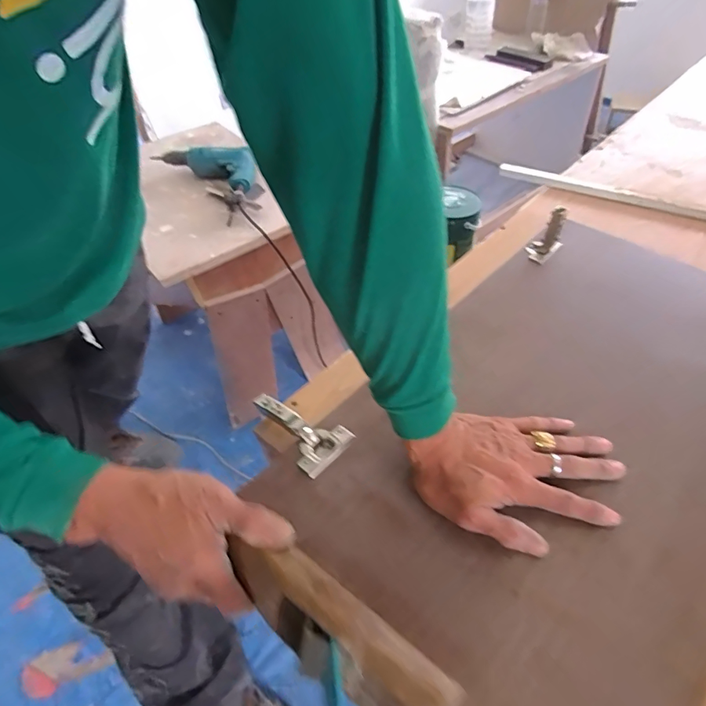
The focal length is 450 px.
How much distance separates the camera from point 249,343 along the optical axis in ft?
3.638

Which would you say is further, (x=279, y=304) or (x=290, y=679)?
(x=279, y=304)

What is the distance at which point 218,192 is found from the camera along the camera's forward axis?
110.7 centimetres

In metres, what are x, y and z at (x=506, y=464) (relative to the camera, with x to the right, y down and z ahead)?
(0.139, 0.102, 0.391)

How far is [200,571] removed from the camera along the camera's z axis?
1.148 ft

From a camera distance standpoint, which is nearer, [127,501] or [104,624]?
[127,501]

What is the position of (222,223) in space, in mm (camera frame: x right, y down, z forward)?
(-275, -274, 1021)

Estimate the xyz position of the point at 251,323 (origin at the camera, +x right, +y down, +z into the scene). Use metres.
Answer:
(-0.232, -0.064, 1.090)

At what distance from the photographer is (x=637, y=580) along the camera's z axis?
1.156 ft

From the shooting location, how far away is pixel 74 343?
0.647 m

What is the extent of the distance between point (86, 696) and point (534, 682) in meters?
0.977

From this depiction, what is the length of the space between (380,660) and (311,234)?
0.281m

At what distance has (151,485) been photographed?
0.369m

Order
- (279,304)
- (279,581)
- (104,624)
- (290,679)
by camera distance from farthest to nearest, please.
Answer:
(279,304), (290,679), (104,624), (279,581)

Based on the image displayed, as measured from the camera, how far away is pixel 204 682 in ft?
2.399

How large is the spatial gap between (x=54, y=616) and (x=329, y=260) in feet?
3.774

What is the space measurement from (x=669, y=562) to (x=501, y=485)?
0.160 m

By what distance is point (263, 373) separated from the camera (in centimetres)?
116.5

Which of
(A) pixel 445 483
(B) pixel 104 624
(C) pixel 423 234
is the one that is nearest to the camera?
(C) pixel 423 234

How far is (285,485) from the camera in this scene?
44.8cm

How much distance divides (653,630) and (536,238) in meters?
0.514

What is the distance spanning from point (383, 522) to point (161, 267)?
2.407 ft

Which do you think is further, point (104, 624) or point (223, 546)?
point (104, 624)
